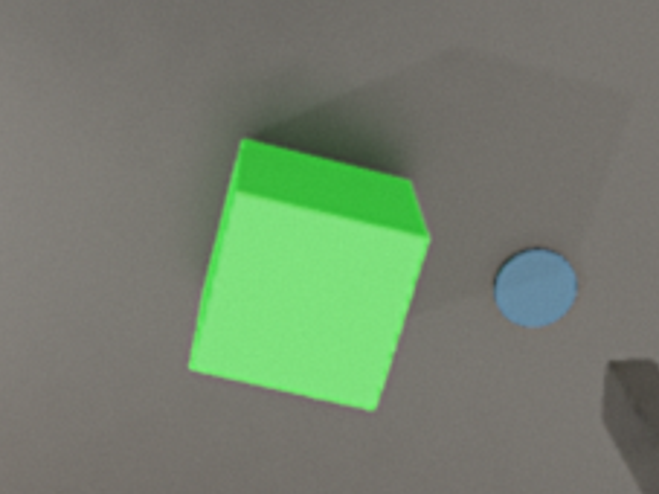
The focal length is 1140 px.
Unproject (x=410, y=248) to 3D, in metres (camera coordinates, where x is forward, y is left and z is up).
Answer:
(0.223, -0.016, 0.000)

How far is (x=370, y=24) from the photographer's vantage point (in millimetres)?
246

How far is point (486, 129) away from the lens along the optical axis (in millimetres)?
255

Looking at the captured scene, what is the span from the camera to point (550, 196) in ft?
0.856

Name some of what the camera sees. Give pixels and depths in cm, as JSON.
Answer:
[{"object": "coin", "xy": [535, 286], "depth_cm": 26.6}, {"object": "block", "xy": [309, 277], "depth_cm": 22.4}]

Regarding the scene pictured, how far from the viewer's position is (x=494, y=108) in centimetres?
25.3

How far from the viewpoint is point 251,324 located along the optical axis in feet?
0.746

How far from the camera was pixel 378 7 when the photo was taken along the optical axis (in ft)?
0.802

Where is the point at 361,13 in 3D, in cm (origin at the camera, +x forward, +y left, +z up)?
(24.5, -0.7, 5.0)

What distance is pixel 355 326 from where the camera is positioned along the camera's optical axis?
0.228m

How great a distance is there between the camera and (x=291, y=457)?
11.13 inches
